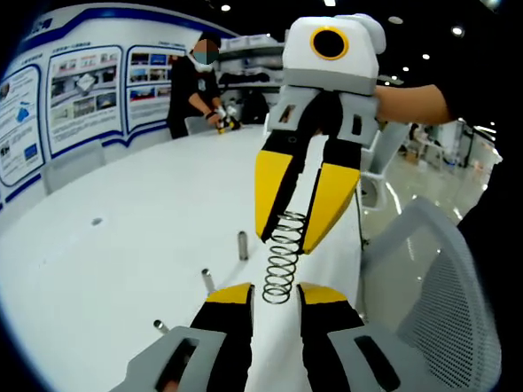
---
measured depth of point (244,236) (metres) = 0.284
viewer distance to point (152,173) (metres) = 0.642
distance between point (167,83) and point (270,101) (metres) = 1.459
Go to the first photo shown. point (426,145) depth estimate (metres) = 3.480
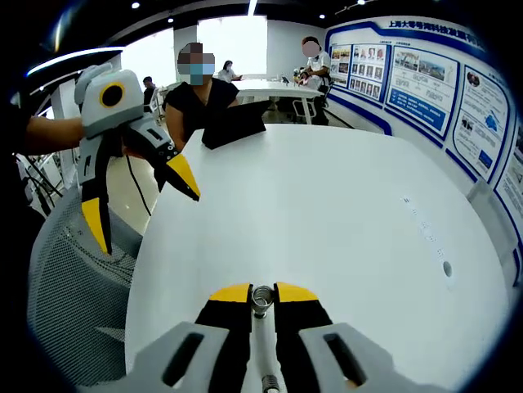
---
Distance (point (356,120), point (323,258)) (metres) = 3.406
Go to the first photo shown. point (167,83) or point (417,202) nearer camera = point (417,202)
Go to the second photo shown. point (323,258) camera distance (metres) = 0.237
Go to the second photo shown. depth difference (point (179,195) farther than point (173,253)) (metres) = 0.098
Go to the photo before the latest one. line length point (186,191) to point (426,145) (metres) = 5.702
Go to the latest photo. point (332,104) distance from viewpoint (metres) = 3.395
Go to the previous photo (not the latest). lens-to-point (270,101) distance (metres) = 2.335
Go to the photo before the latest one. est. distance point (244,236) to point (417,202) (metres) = 0.286
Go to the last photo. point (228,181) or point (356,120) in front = point (228,181)
